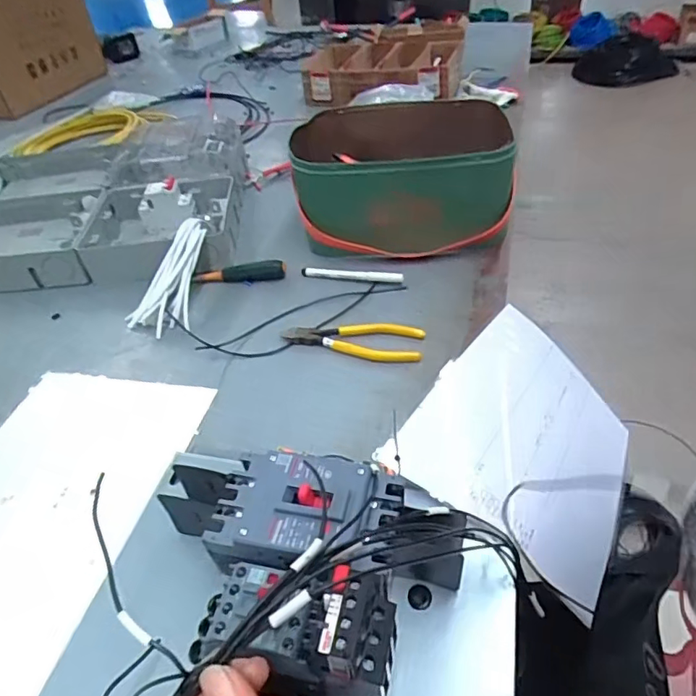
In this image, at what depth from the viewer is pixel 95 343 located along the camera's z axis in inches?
25.43

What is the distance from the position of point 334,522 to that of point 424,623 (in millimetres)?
101

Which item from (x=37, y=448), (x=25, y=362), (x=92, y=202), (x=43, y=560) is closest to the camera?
(x=43, y=560)

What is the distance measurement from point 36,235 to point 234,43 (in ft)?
3.448

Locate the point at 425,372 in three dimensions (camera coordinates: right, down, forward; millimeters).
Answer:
(84, 26, 564)

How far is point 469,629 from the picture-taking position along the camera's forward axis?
14.60 inches

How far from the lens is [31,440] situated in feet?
1.764

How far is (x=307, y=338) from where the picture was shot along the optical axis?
60.6 centimetres

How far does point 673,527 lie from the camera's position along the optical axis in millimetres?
1013

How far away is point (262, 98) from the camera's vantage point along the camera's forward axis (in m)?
1.214

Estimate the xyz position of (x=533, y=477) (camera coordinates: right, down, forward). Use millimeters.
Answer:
(163, 113, 456)

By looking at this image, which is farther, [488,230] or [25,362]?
[488,230]

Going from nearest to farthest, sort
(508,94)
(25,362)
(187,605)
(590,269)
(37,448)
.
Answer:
(187,605) → (37,448) → (25,362) → (508,94) → (590,269)

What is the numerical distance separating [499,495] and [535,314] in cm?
126.9

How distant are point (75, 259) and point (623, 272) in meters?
1.585

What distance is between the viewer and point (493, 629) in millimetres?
371

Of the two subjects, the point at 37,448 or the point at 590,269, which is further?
the point at 590,269

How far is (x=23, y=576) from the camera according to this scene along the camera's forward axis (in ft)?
1.432

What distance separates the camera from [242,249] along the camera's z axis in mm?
772

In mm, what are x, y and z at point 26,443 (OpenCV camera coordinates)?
(-321, 95, 535)

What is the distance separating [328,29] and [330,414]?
1.467 meters

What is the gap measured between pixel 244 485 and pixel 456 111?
63.8 centimetres

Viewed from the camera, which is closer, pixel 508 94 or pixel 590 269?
pixel 508 94
